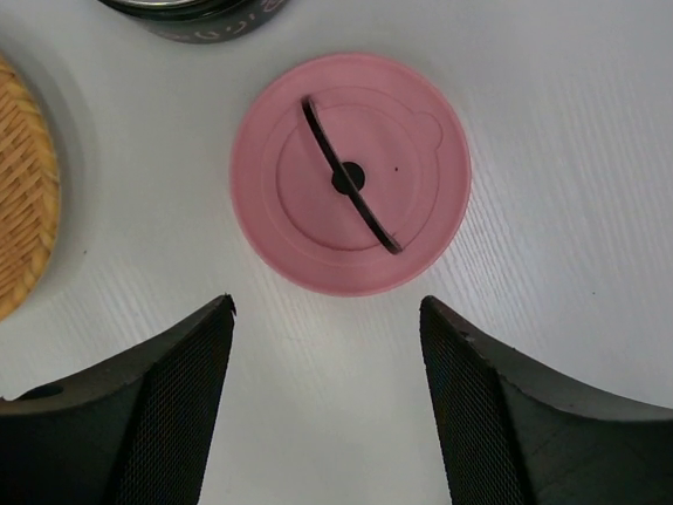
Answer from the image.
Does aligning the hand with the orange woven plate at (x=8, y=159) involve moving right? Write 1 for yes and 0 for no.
0
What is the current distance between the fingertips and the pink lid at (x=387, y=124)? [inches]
4.6 in.
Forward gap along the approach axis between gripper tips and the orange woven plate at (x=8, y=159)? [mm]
105 mm.
